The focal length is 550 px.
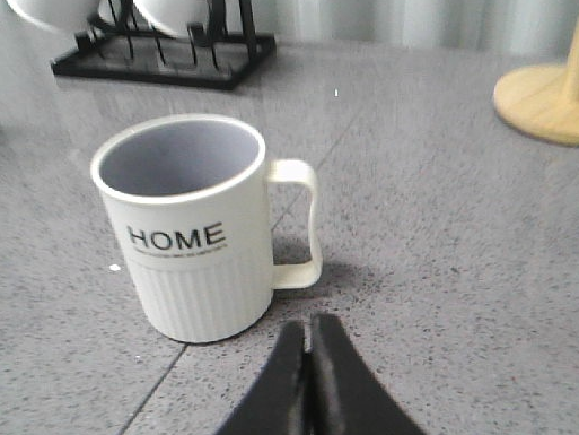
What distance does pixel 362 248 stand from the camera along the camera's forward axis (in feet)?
1.16

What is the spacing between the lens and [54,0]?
546 mm

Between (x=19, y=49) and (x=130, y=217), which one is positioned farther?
(x=19, y=49)

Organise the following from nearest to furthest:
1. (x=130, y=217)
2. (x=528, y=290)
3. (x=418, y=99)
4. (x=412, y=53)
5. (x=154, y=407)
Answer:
(x=130, y=217) < (x=154, y=407) < (x=528, y=290) < (x=418, y=99) < (x=412, y=53)

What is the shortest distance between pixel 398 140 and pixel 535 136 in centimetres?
11.0

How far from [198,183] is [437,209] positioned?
0.17 metres

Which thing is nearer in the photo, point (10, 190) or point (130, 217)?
point (130, 217)

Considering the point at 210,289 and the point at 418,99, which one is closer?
the point at 210,289

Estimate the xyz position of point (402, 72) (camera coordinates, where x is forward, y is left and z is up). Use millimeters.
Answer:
(574, -117, 150)

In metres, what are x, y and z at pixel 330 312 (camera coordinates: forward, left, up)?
(0.310, -0.023, -0.053)

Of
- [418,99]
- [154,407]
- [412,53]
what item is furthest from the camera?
[412,53]

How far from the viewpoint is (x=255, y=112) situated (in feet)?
1.71

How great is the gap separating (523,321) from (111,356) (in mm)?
219

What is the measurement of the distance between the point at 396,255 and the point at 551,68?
11.72 inches

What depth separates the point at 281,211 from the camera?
0.39 m

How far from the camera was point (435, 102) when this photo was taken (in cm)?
51.6

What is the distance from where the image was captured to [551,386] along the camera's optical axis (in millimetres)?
263

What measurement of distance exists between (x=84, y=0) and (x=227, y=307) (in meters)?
0.42

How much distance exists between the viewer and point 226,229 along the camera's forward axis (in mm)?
255

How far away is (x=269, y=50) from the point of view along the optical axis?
2.063 feet

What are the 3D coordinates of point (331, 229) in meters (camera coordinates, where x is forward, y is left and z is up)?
(0.371, -0.028, -0.008)

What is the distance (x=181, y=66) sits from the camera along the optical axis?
618 millimetres

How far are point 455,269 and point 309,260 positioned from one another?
0.09 meters
